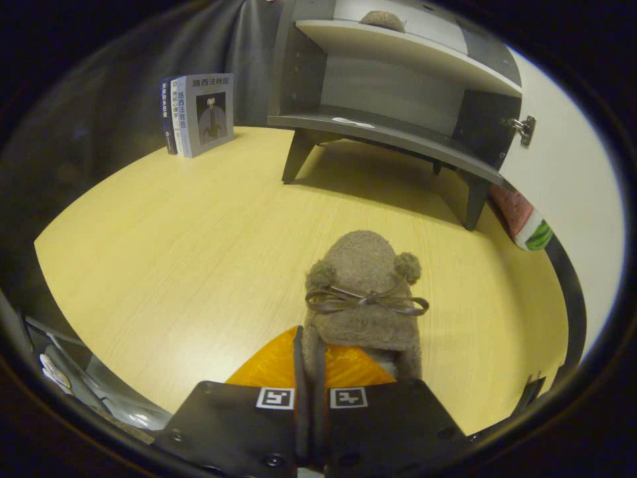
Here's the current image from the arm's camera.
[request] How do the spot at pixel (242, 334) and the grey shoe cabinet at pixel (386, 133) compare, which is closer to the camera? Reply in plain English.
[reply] Between the spot at pixel (242, 334) and the grey shoe cabinet at pixel (386, 133), the one more in the foreground is the spot at pixel (242, 334).
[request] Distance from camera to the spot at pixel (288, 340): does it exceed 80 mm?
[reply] yep
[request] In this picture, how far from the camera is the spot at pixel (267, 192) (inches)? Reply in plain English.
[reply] The spot at pixel (267, 192) has a depth from the camera of 12.8 in.
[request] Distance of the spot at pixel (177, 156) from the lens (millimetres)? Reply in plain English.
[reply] The spot at pixel (177, 156) appears at a camera distance of 437 mm.
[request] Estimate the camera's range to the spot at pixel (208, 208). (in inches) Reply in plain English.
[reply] The spot at pixel (208, 208) has a depth from the camera of 11.3 in.
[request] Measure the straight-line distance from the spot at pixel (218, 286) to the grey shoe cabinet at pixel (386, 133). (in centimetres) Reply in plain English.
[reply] The Euclidean distance from the spot at pixel (218, 286) to the grey shoe cabinet at pixel (386, 133) measures 29.6 cm.
